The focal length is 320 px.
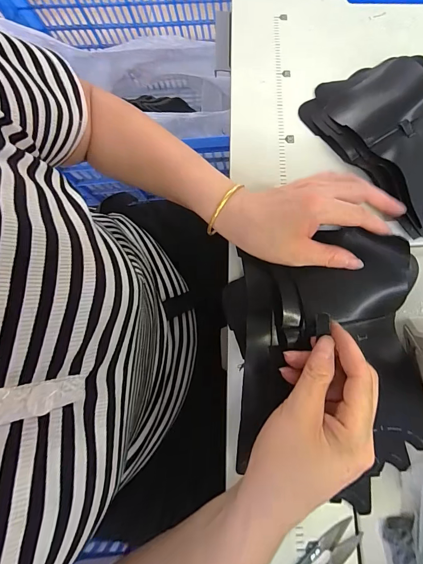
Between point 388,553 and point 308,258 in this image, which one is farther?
point 388,553

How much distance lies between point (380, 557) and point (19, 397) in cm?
31.0

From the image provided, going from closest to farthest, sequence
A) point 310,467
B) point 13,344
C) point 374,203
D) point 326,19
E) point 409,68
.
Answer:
point 13,344, point 310,467, point 374,203, point 409,68, point 326,19

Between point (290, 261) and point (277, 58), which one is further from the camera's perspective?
point (277, 58)

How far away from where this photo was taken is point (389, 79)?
30.7cm

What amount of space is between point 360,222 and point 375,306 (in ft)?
0.272

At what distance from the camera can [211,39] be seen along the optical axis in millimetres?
763

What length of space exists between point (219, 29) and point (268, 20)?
0.461m

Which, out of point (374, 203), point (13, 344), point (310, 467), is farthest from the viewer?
point (374, 203)

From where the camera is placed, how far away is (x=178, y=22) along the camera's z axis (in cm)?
72.7

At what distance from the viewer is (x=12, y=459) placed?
20.4cm

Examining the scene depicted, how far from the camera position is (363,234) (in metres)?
0.282

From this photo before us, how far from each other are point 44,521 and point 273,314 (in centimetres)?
18.5

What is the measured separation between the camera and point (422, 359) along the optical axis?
270 mm

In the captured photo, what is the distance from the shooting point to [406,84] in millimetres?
295

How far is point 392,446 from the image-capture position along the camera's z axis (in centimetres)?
29.9

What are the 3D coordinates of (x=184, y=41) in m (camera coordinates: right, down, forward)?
(-0.068, -0.602, 0.717)

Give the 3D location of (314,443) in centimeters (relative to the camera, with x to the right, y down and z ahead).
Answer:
(6.9, 9.7, 22.4)

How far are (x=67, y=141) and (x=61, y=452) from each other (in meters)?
0.224

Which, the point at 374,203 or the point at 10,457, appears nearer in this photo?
the point at 10,457

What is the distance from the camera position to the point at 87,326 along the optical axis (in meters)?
0.224

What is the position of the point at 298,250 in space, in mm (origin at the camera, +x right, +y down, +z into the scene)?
(77, -29, 268)

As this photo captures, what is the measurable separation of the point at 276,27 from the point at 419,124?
249 millimetres
